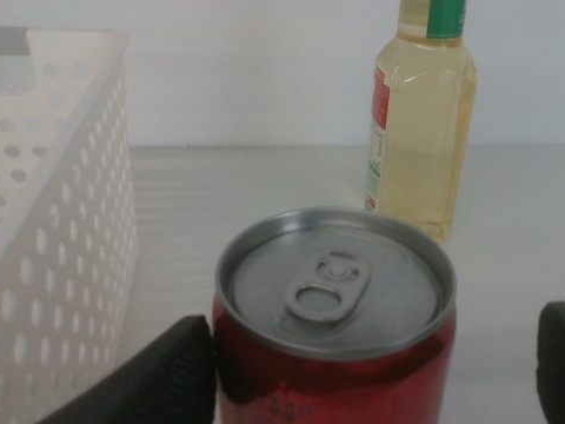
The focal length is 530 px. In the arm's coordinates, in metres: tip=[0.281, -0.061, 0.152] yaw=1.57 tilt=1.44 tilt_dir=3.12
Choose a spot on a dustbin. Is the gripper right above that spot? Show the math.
Dustbin: pixel (55, 212)
Spot straight below the gripper: (379, 351)
Offset right in the image ≈ -0.103 m
Offset up in the image ≈ 0.067 m
Image right, in the arm's axes = (cos(yaw), sin(yaw)) = (cos(1.57), sin(1.57)) = (0.001, 1.000)
Image up, in the arm's axes = (-sin(yaw), cos(yaw)) = (-1.000, 0.001)
Move = offset right × image right + offset up × image up = -0.103 × (0.001, 1.000) + 0.067 × (-1.000, 0.001) = (-0.067, -0.103) m
Goal = tip + move = (0.281, -0.061) + (-0.067, -0.103) = (0.214, -0.164) m
Distance to move = √((-0.067)² + (-0.103)²) = 0.123 m
Lined up (within 0.02 m)? 0.123 ≥ 0.02, so no
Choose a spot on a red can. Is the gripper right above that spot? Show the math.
Red can: pixel (336, 330)
Spot straight below the gripper: (379, 351)
Offset right in the image ≈ -0.010 m
Offset up in the image ≈ -0.008 m (measured in the arm's xy plane; from this camera angle, the point appears above the landing spot)
Image right, in the arm's axes = (cos(yaw), sin(yaw)) = (cos(1.57), sin(1.57)) = (0.001, 1.000)
Image up, in the arm's axes = (-sin(yaw), cos(yaw)) = (-1.000, 0.001)
Move = offset right × image right + offset up × image up = -0.010 × (0.001, 1.000) + (-0.008) × (-1.000, 0.001) = (0.008, -0.010) m
Goal = tip + move = (0.281, -0.061) + (0.008, -0.010) = (0.289, -0.071) m
Distance to move = √(0.008² + (-0.010)²) = 0.013 m
Lined up (within 0.02 m)? 0.013 < 0.02, so yes
